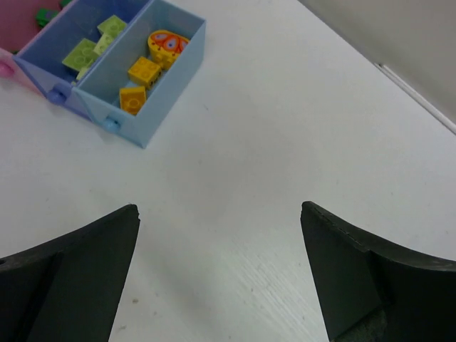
my fingertips and the light green brick @ [107, 42], less than 700 millimeters apart? Yes or no?

yes

State the distance between the gripper fingertips and the pale yellow-and-orange lego @ [167, 45]. Use mm.

approximately 300 millimeters

